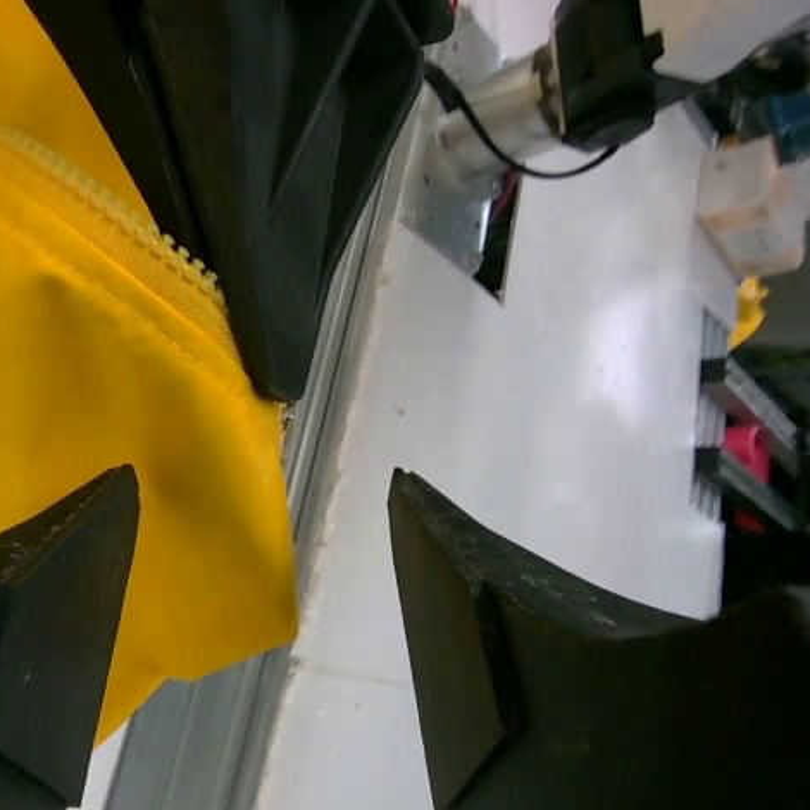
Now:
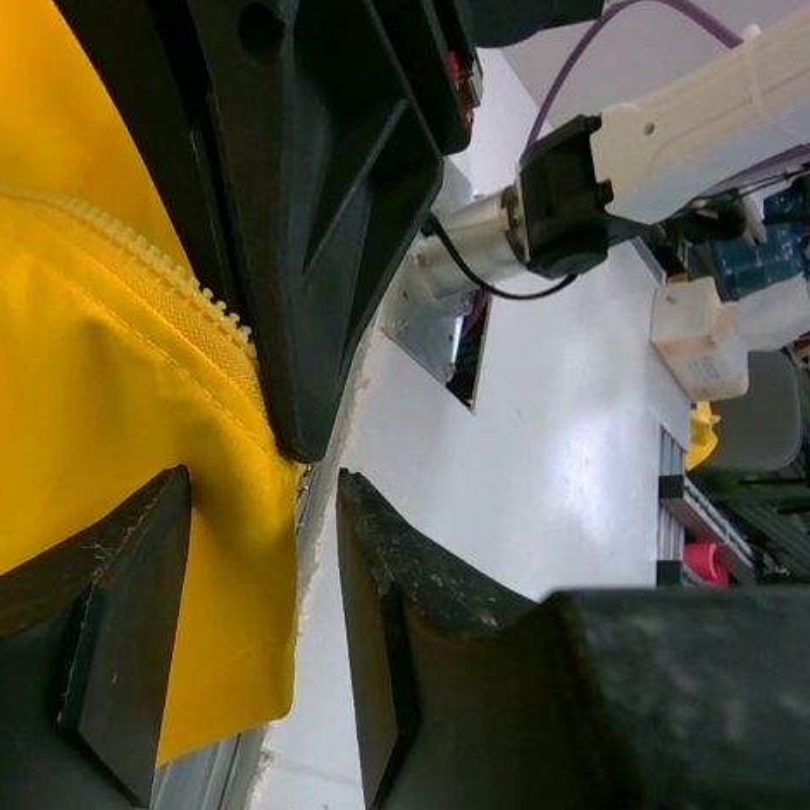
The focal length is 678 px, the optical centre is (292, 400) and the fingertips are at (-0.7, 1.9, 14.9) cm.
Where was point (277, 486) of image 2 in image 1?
[257, 429]
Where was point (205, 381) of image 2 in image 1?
[174, 334]
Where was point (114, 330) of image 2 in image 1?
[72, 284]
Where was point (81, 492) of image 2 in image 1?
[57, 458]
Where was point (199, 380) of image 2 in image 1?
[167, 333]
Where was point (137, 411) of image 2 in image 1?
[105, 369]
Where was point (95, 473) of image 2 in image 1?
[70, 436]
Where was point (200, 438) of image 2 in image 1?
[173, 394]
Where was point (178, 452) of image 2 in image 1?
[151, 410]
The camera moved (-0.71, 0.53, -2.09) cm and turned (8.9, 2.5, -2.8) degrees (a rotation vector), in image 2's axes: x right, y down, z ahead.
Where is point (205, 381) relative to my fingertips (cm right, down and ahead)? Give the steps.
Same point in image 1: (174, 334)
Lens distortion: small
Corrected for the turn = (174, 334) rotated by (-8.9, -2.5, 2.8) degrees = (145, 433)
Disparity in x = 145 − 205 = -60 px
Pixels from centre = 145 − 292 = -147 px
Depth = (focal length × move right − pixels from centre × move ahead) / disparity = (678 × (-0.71) − (-147) × (-2.09)) / (-60) = (-481.38 − 307.23) / (-60) = -788.61 / (-60) = 13.1 cm
Right of the camera = (x − centre x) × depth / focal length = (205 − 292) × 13.1 / 678 = -1.7 cm
Down from the camera = (y − centre y) × depth / focal length = (381 − 400) × 13.1 / 678 = -0.4 cm
From the fingertips = (right, down, depth) − fingertips = (-1.7, -0.4, 13.1) − (-0.7, 1.9, 14.9) = (-1.0, -2.3, -1.8) cm
Between the fingers? no
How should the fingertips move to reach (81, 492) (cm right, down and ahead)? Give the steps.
Same point in image 1: (57, 458)
Lens distortion: small
Corrected for the turn = (57, 458) rotated by (-8.9, -2.5, 2.8) degrees = (12, 555)
Disparity in x = 12 − 81 = -69 px
Pixels from centre = 12 − 292 = -280 px
Depth = (focal length × move right − pixels from centre × move ahead) / disparity = (678 × (-0.71) − (-280) × (-2.09)) / (-69) = (-481.38 − 585.2) / (-69) = -1066.58 / (-69) = 15.5 cm
Right of the camera = (x − centre x) × depth / focal length = (81 − 292) × 15.5 / 678 = -4.8 cm
Down from the camera = (y − centre y) × depth / focal length = (492 − 400) × 15.5 / 678 = 2.1 cm
From the fingertips = (right, down, depth) − fingertips = (-4.8, 2.1, 15.5) − (-0.7, 1.9, 14.9) = (-4.1, 0.2, 0.6) cm
Between the fingers? maybe
